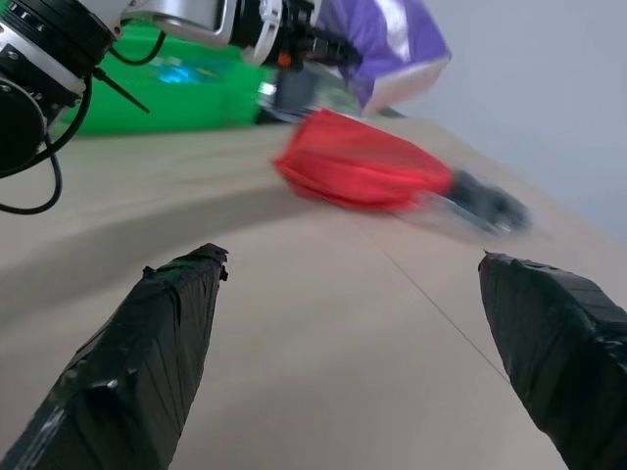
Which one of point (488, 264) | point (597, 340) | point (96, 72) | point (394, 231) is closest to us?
point (597, 340)

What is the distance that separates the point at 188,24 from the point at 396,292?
0.932 ft

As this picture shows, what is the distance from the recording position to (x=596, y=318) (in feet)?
0.20

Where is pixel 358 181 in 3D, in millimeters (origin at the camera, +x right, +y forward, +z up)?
(62, 460, 58)

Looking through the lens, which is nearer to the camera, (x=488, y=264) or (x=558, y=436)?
(x=558, y=436)

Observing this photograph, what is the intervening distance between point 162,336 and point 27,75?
0.23m

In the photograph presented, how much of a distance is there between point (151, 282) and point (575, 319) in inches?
2.97

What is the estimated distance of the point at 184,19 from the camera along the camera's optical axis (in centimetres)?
26.5

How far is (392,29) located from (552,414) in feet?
1.10

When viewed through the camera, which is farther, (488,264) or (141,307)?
(488,264)

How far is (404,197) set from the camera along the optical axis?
0.47 metres

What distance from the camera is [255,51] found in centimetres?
30.9

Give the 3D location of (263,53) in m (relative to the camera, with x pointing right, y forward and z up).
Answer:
(-0.034, 0.310, 0.142)

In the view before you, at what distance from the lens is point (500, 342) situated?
0.295 ft

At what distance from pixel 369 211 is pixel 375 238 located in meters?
0.05

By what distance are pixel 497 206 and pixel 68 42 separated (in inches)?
19.65

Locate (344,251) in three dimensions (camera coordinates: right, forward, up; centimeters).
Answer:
(4.1, 41.2, -2.1)

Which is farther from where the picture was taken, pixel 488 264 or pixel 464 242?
pixel 464 242

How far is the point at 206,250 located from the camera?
0.10 meters

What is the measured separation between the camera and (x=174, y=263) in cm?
8.6

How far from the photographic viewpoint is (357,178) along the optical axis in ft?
1.51

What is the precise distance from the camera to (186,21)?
26.6 centimetres

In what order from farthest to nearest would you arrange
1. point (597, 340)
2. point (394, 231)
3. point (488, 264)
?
point (394, 231), point (488, 264), point (597, 340)
